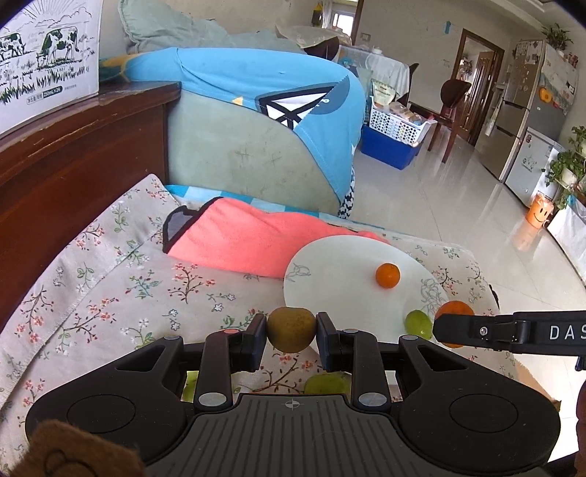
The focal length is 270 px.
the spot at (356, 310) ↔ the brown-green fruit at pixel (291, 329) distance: 166 millimetres
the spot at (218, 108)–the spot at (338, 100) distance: 185 millimetres
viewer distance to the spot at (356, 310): 284 millimetres
